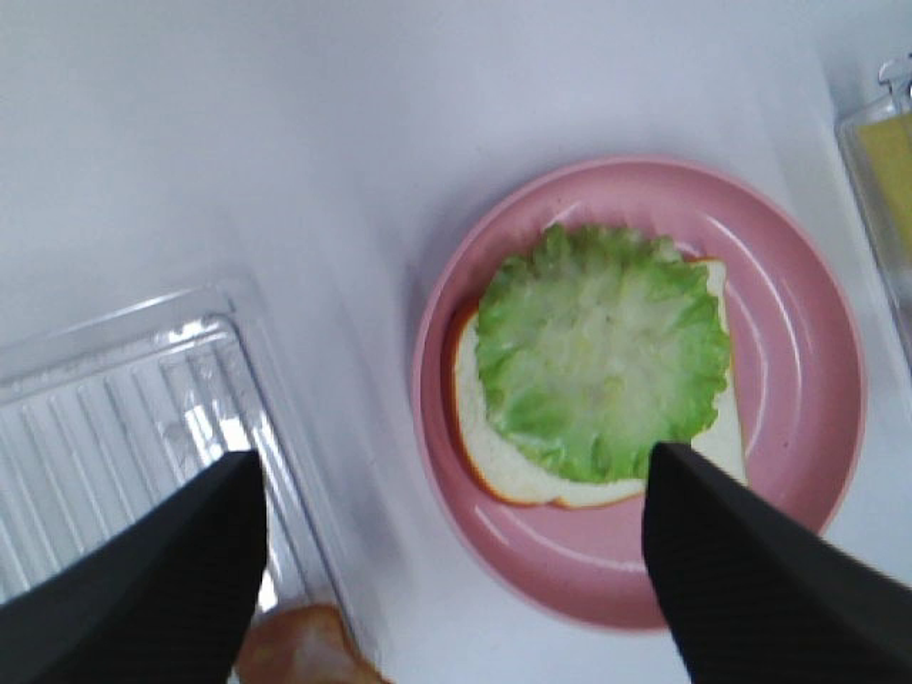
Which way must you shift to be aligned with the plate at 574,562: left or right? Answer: right
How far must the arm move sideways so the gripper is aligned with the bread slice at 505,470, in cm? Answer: 2.4 to the right
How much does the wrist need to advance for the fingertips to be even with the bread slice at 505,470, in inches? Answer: 6.0
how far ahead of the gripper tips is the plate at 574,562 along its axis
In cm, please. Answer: 15.7
